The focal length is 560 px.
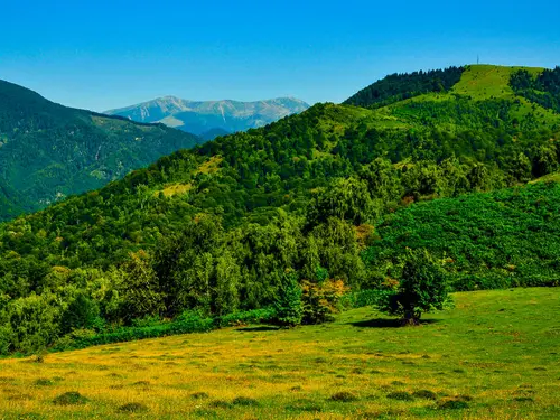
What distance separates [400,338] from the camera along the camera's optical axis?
62679 millimetres

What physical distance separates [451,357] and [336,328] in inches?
1073

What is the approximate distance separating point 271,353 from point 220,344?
15.0 m

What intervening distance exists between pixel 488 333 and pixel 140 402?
45107mm

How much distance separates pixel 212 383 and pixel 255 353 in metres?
22.8

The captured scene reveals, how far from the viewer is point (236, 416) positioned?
24.8 m

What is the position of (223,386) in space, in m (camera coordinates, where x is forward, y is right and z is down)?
(35.03, -3.55, 11.14)

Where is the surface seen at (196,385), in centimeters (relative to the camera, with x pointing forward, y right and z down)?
(3516, -525, 1110)

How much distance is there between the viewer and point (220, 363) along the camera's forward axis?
5086 cm

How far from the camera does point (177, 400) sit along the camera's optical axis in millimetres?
28899

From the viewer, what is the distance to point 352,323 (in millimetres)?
79451

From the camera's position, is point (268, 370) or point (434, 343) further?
point (434, 343)

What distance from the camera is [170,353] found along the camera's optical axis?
213 feet

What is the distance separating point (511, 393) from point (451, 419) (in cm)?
952

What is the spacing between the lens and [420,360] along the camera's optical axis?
48986mm

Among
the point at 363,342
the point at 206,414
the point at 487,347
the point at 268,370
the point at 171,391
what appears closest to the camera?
the point at 206,414

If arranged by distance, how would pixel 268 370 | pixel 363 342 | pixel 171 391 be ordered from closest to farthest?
pixel 171 391 → pixel 268 370 → pixel 363 342

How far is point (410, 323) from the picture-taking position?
7247 centimetres

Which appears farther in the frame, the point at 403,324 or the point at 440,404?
the point at 403,324

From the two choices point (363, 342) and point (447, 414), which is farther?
point (363, 342)

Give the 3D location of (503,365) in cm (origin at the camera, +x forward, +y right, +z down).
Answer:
(4401, 1788, 1247)

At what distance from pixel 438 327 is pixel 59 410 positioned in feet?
171

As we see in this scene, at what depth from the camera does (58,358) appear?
6176cm
